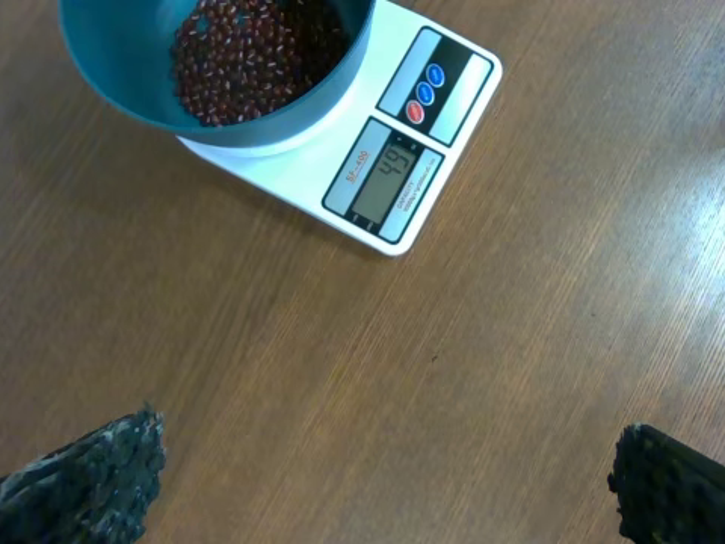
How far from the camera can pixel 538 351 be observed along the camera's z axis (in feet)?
0.999

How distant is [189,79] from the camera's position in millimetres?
315

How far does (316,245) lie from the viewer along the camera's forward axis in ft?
1.091

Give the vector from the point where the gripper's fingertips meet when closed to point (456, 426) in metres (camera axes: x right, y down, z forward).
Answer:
(0.053, 0.063, 0.208)

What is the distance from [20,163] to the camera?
1.212 feet

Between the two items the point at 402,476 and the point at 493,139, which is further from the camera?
the point at 493,139

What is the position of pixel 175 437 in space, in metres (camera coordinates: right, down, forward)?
(-0.119, 0.106, 0.323)

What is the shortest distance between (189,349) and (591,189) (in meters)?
0.287

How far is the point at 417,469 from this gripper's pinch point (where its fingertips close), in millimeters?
227

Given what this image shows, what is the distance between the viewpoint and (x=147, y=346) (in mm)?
335

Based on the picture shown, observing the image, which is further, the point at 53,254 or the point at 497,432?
the point at 53,254

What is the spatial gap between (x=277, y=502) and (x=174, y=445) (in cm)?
7.6

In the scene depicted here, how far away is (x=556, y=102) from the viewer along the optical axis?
329mm

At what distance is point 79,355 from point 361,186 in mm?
220

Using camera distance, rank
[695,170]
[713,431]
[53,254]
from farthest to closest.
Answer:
[53,254], [695,170], [713,431]

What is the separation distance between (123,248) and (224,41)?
0.155m

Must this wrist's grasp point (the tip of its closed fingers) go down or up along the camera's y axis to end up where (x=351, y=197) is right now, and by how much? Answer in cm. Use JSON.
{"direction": "up", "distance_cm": 8.2}

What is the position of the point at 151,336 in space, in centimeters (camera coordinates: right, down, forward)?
(-13.9, 4.3, 33.6)

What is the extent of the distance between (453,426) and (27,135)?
1.201ft

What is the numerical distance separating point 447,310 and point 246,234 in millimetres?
144

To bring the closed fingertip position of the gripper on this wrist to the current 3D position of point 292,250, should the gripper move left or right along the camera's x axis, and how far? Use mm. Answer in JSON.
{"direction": "left", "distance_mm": 52}

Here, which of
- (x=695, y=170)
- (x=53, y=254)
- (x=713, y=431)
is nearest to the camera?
(x=713, y=431)

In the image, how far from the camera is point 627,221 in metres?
0.311

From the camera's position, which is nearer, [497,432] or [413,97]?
[497,432]

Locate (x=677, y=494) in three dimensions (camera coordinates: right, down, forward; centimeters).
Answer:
(5.2, 3.7, 7.6)

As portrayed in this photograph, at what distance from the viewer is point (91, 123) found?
0.368 meters

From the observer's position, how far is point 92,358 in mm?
339
